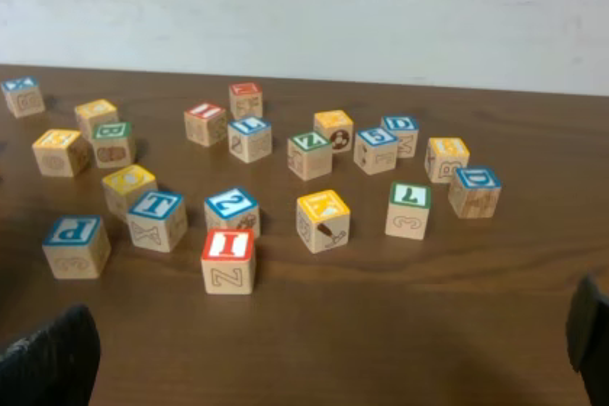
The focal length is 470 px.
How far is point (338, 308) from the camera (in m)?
0.301
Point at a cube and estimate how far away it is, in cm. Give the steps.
Pixel: (76, 245)
Endpoints: (76, 216), (76, 279)
Apparent span = 279 - 216 = 63 px
Actual span ~ 4.1 cm
Distance = focal length * actual span / apparent span = 470 * 4.1 / 63 = 30.6 cm
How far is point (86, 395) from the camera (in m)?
0.088
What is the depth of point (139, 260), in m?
0.328
